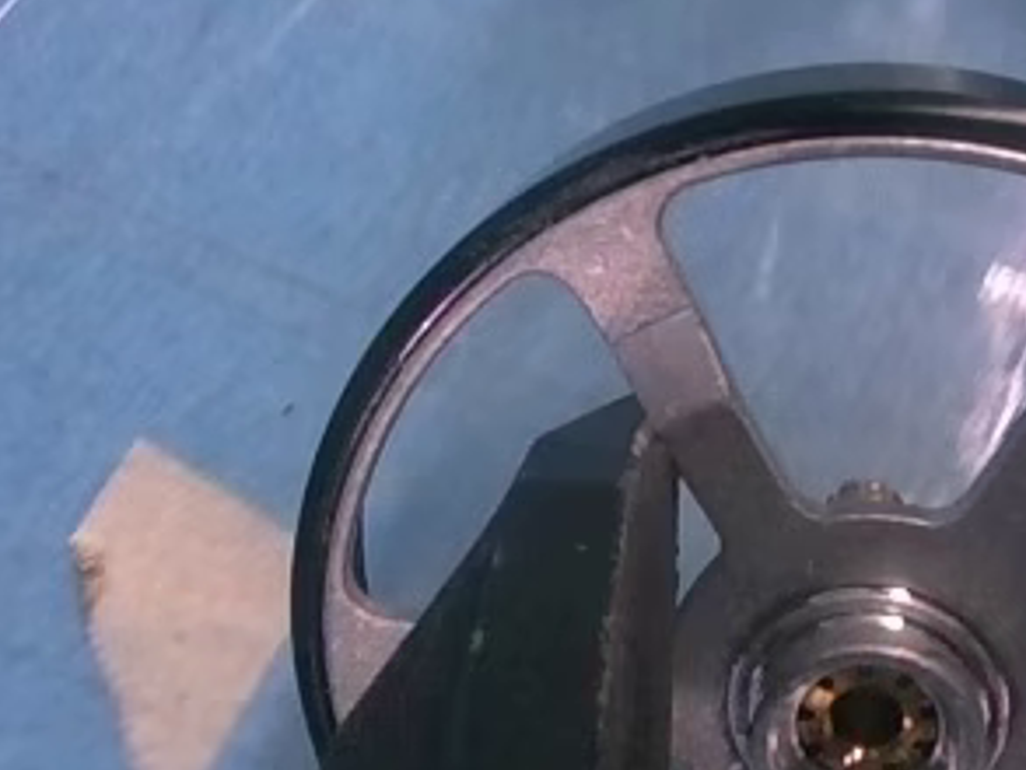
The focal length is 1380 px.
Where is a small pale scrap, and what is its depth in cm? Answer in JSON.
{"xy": [176, 586], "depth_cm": 13.1}
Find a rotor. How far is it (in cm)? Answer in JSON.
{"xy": [744, 474], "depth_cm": 9.0}
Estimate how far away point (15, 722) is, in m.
0.12
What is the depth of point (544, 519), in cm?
7.8
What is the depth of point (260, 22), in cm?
15.7
